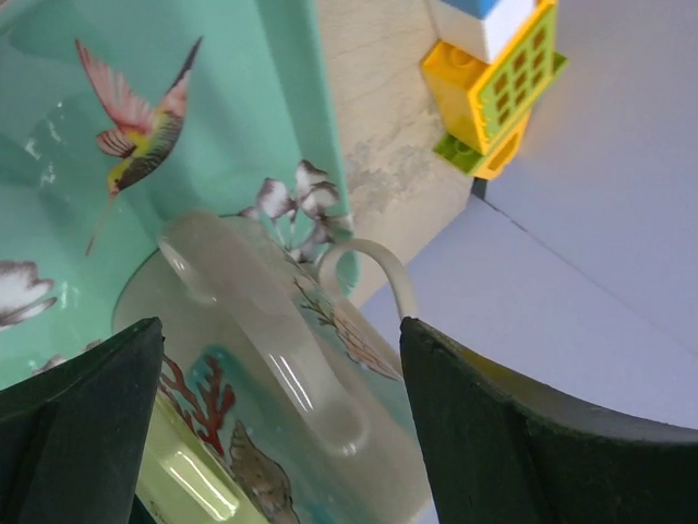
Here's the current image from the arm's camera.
Moving the gripper left: does that take it toward the toy bricks at (495,98)? Yes or no?
Answer: No.
Horizontal direction for moving the green tray at (295,87) to the toy bricks at (495,98)? (left/right)
Answer: Right.
